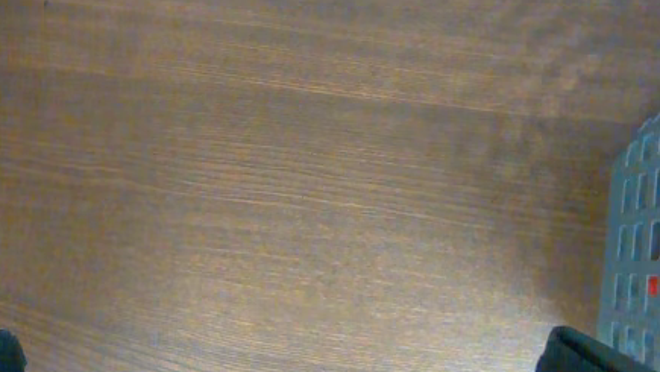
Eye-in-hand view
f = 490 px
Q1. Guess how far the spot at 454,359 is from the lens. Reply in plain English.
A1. I'd estimate 0.413 m.

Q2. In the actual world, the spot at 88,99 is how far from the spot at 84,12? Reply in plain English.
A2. My estimate is 0.089 m.

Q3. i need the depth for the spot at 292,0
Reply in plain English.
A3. The camera is 0.461 m from the spot at 292,0.

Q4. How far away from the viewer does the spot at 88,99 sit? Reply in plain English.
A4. 0.451 m from the camera.

